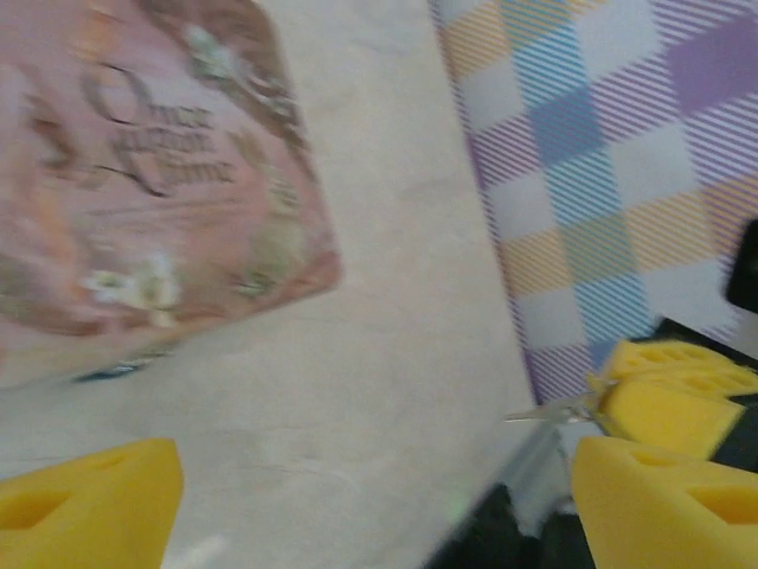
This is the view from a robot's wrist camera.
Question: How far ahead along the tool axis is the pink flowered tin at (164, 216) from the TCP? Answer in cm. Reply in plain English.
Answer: Ignoring sideways offset, the pink flowered tin at (164, 216) is ahead of the fingertips along the approach axis by 13 cm.

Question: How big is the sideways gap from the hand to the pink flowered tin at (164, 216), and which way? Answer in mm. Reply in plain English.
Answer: Measured left/right from the fingertips, the pink flowered tin at (164, 216) sits 93 mm to the left.

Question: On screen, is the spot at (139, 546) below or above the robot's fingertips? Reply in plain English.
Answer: In the shot, the spot at (139, 546) is below the robot's fingertips.

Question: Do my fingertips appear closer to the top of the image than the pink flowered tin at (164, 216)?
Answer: No.

